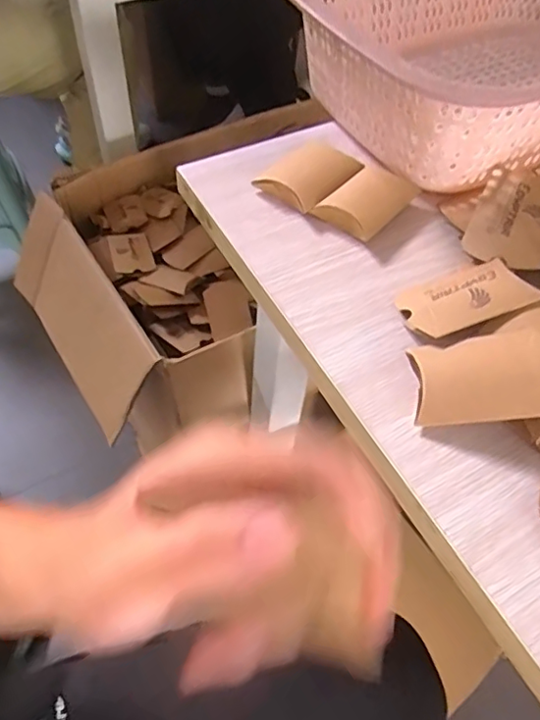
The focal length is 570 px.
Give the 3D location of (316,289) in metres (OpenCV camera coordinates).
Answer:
(0.033, -0.050, 0.403)

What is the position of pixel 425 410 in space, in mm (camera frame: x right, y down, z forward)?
(93, 30, 340)

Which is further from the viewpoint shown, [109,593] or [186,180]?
[186,180]

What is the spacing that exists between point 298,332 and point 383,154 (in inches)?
7.10

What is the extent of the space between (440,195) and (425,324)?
14.3 centimetres

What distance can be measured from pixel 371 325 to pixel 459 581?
0.167m

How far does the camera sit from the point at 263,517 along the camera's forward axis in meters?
0.162

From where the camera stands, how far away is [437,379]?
34.6 centimetres

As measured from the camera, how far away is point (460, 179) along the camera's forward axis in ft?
1.447

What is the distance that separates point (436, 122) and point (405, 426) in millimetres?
213

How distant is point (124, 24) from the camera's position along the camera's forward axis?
46.02 inches

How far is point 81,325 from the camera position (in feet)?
3.068

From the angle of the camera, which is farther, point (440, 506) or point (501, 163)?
point (501, 163)

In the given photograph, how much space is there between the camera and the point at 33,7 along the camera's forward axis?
1086 millimetres

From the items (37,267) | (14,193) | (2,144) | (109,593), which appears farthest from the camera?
(14,193)

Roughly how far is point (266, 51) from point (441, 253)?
55.68 inches

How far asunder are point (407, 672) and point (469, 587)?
0.119 metres

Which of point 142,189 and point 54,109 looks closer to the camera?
point 142,189

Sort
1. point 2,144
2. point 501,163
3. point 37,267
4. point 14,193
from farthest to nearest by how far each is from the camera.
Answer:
1. point 14,193
2. point 2,144
3. point 37,267
4. point 501,163

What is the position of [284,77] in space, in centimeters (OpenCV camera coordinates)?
(4.2, -83.2, 166.6)

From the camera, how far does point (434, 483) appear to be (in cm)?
32.5

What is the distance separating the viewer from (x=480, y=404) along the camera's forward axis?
332 mm

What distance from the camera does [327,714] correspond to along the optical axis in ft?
1.166
